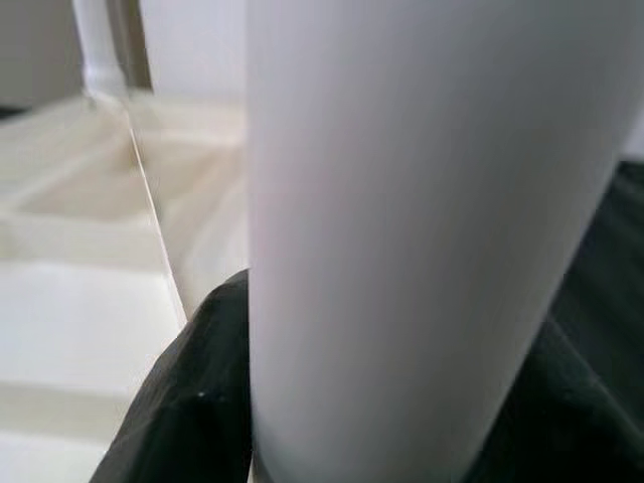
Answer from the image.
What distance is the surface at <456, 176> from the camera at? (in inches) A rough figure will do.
Roughly 2 inches from the viewpoint.
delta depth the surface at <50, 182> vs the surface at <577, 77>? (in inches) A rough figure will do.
The gap is 11 inches.
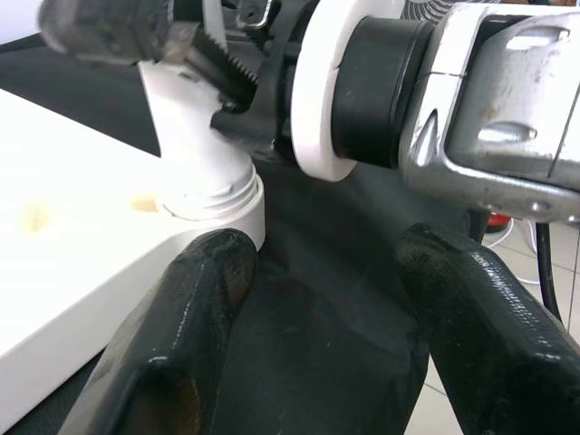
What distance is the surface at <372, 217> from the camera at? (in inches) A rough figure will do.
Roughly 10 inches from the viewpoint.
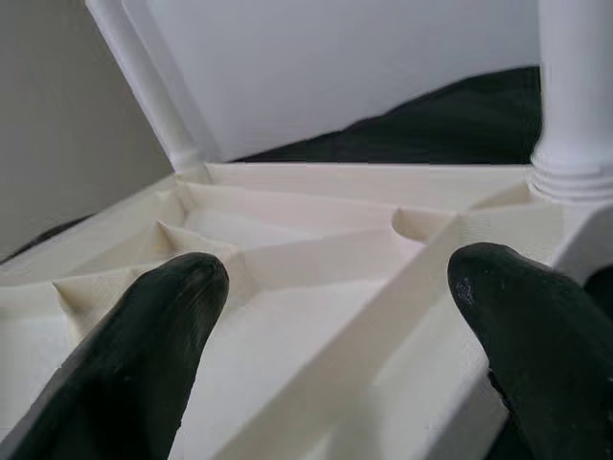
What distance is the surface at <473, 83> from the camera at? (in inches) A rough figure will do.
Roughly 18 inches from the viewpoint.
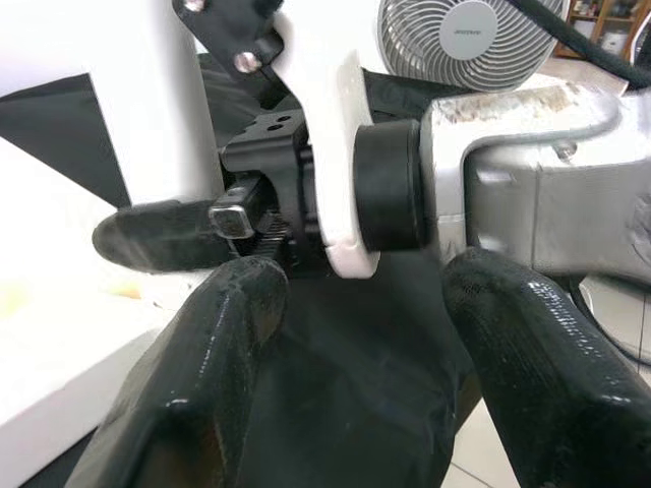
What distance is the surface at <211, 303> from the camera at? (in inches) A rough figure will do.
Roughly 3 inches from the viewpoint.
